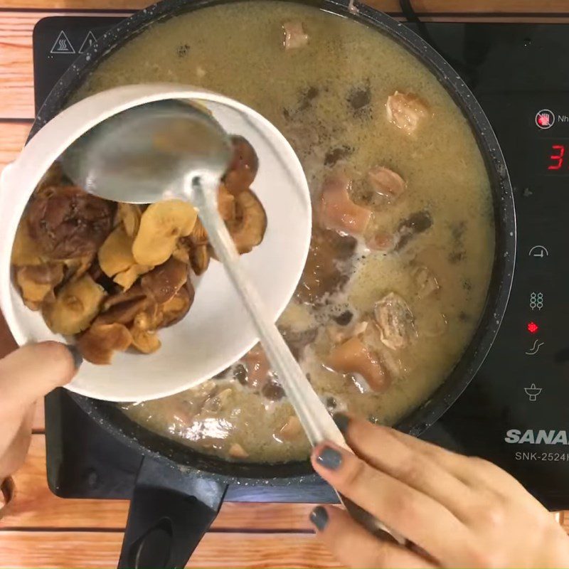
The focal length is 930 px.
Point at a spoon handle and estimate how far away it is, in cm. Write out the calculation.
Position in the image: (277, 347)
Edge pixels: (194, 179), (399, 540)
Apparent size = sqrt((399 - 194)**2 + (540 - 179)**2) = 415 px
True size ~ 20.5 cm
Depth = focal length * true size / apparent size = 930 * 20.5 / 415 = 45.9 cm
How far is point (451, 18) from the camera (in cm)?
62.1
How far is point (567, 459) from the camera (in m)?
0.628
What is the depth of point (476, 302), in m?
0.577
